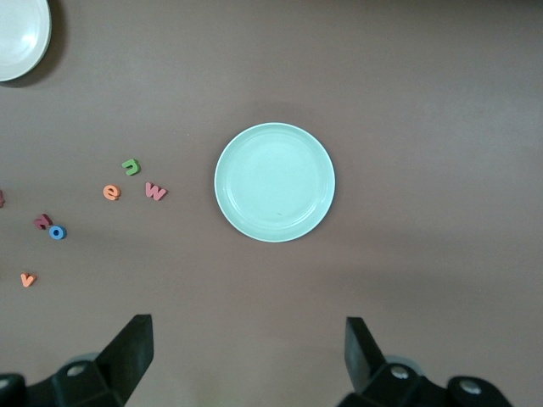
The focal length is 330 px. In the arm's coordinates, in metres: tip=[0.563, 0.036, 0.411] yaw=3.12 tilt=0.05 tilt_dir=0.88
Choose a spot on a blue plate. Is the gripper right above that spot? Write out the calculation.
Blue plate: pixel (274, 173)
Spot straight below the gripper: (272, 202)
Error right in the picture: about 0.005 m
Error up in the picture: about 0.050 m
Picture right, in the arm's axes = (cos(yaw), sin(yaw)) = (cos(3.12), sin(3.12)) = (-1.000, 0.022)
Picture up, in the arm's axes = (-sin(yaw), cos(yaw)) = (-0.022, -1.000)
Move = error right * picture right + error up * picture up = 0.005 * (-1.000, 0.022) + 0.050 * (-0.022, -1.000) = (-0.006, -0.050) m
New position = tip + move = (0.563, 0.036) + (-0.006, -0.050) = (0.557, -0.014) m
Length of the move = sqrt((-0.006)^2 + (-0.050)^2) = 0.050 m
Lined up (within 0.02 m)? 0.050 >= 0.02, so no
